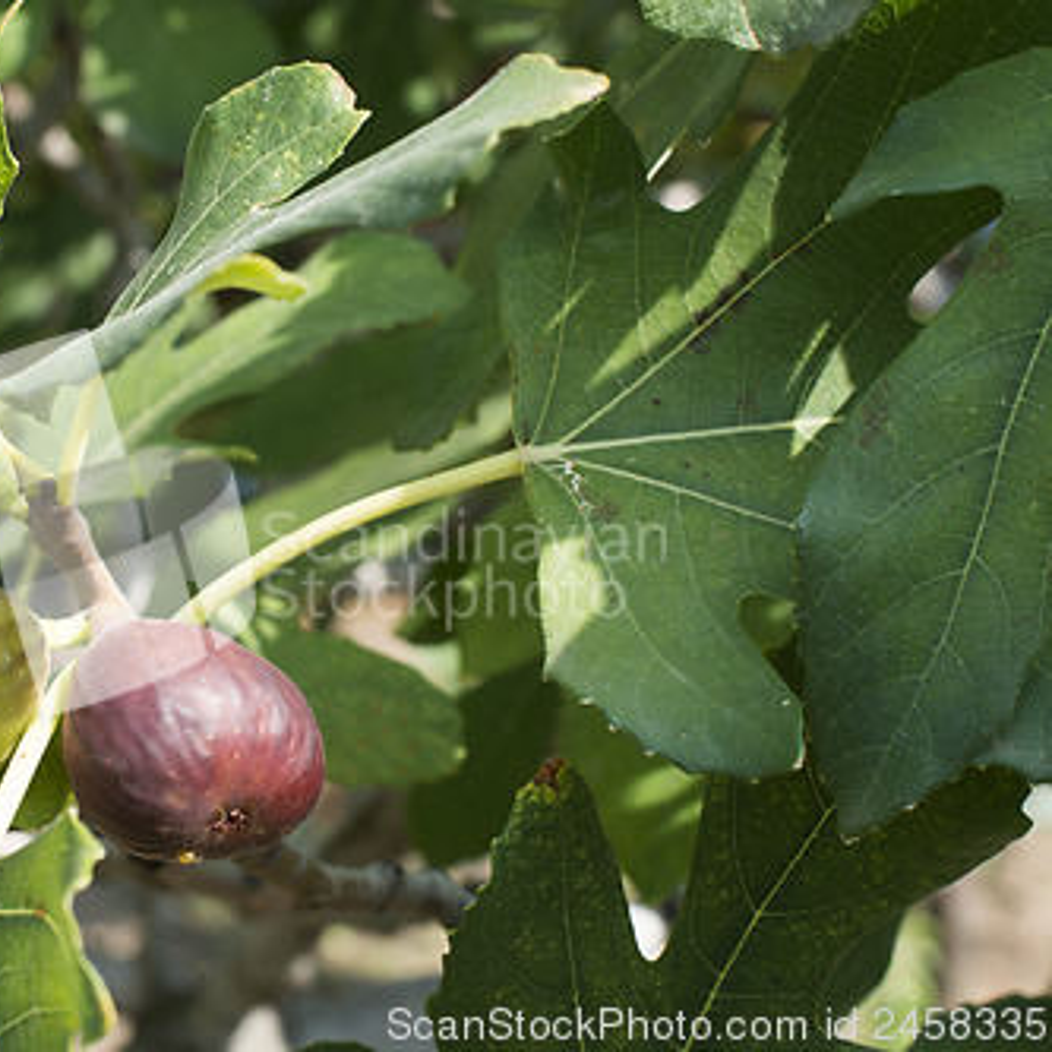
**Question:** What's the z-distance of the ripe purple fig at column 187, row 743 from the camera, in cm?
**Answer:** Approximately 42.9 centimeters

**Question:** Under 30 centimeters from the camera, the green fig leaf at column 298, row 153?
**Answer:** Nope

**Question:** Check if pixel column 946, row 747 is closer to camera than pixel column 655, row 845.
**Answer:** Yep

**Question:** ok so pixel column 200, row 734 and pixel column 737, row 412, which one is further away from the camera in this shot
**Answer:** Pixel column 737, row 412

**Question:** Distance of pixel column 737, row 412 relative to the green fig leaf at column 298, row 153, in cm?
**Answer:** Approximately 11.1 centimeters

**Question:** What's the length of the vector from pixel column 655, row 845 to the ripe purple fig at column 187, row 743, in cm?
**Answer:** Approximately 24.2 centimeters

